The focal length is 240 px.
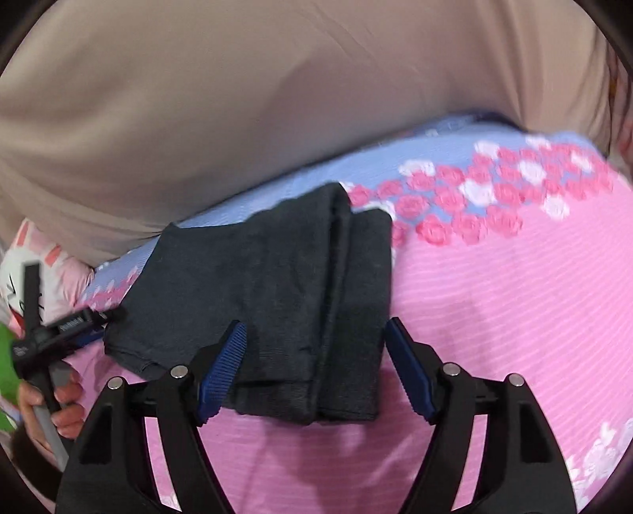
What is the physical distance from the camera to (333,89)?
0.656 feet

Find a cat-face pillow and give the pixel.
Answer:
(14, 267)

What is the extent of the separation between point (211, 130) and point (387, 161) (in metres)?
0.207

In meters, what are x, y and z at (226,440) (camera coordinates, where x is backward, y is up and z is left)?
(-0.130, -0.134, 0.065)

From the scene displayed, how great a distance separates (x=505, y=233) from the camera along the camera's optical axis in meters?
0.154

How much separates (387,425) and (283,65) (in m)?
0.283

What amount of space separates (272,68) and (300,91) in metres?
0.038

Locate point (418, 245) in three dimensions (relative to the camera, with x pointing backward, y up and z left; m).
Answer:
(-0.183, 0.009, -0.083)

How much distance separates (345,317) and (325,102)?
0.209 metres

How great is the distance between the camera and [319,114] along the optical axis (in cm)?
22.6

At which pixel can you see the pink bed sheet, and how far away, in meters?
(495, 301), 0.128 meters

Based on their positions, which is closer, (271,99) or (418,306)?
(418,306)

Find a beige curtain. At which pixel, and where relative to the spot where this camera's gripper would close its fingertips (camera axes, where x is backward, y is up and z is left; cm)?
[237,99], offset (-5.9, 18.8, 7.5)

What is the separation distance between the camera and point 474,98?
21.5 centimetres

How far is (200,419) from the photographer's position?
5.8cm

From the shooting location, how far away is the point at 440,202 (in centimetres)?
19.9

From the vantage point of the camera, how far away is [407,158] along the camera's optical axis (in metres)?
0.261

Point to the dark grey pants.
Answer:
[277,285]

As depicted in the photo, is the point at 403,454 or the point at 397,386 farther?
the point at 397,386

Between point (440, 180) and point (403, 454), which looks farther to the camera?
point (440, 180)

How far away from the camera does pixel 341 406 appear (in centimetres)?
10.9
